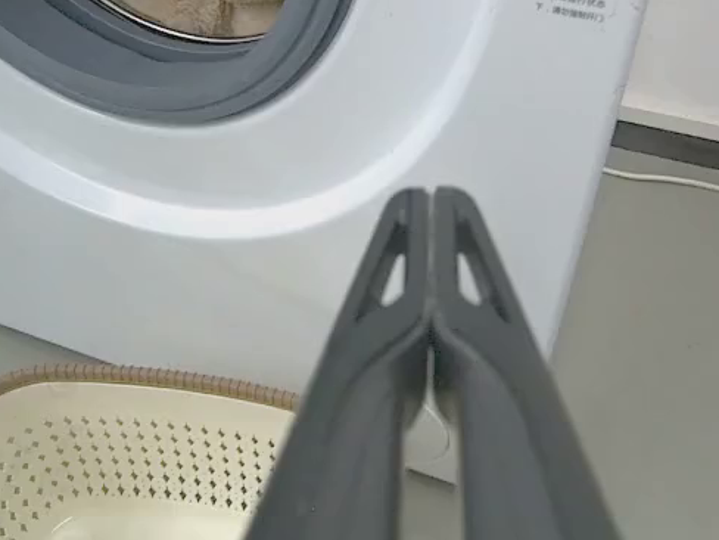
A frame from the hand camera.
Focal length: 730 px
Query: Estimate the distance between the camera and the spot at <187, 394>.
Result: Relative to the camera, the spot at <187, 394> sits at a depth of 20.9in.
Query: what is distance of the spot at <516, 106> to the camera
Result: Along the camera's viewing axis, the spot at <516, 106> is 13.0in out.
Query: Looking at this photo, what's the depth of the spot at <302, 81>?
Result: From the look of it, the spot at <302, 81> is 15.6in from the camera.
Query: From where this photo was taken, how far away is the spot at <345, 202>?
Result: The depth of the spot at <345, 202> is 16.8in.
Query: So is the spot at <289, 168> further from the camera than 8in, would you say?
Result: yes
